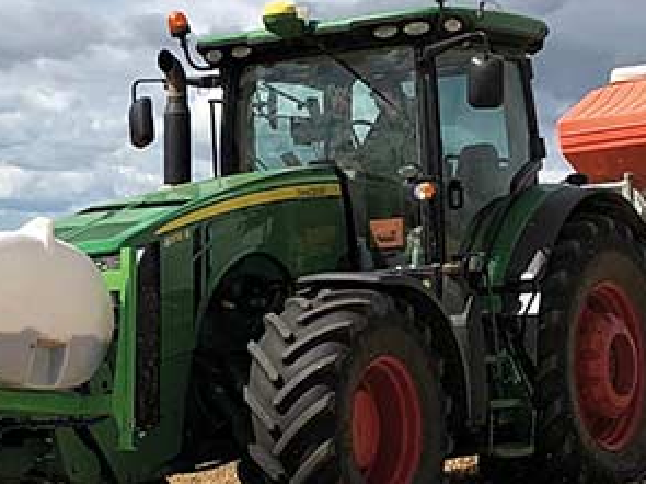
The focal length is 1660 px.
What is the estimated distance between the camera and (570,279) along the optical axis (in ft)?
27.0

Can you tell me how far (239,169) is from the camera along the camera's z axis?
27.1ft

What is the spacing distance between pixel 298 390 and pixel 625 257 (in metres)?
2.98

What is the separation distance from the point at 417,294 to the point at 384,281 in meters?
0.26

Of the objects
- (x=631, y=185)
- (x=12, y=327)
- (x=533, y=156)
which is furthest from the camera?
(x=631, y=185)

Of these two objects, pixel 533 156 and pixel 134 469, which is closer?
pixel 134 469

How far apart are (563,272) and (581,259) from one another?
0.19 m

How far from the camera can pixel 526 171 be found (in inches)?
335

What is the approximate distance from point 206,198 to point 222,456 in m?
1.10

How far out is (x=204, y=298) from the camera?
6.94 meters

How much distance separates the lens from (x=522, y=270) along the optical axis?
8.09 meters

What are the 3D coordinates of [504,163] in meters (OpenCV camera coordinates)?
(0.91, -0.39, 8.36)

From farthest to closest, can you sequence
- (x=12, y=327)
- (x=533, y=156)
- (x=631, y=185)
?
(x=631, y=185)
(x=533, y=156)
(x=12, y=327)

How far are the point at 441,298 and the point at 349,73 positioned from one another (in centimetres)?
123

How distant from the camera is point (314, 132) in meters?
8.07

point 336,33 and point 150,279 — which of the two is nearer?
point 150,279

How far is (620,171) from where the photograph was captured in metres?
11.2

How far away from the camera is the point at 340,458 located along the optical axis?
21.5 feet

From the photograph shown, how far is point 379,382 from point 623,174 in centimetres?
469

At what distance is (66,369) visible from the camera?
6085mm

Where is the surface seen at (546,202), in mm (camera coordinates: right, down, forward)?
(1130, -198, 8434)

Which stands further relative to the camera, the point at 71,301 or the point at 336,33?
the point at 336,33

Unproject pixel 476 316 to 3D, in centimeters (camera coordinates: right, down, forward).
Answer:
(71, 35, 773)
